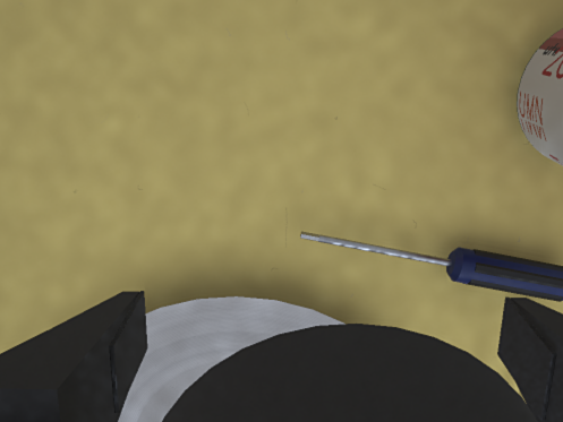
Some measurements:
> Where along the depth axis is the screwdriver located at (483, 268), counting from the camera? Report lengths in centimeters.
30.5
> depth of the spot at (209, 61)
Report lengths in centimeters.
29.2
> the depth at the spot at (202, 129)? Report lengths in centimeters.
30.3
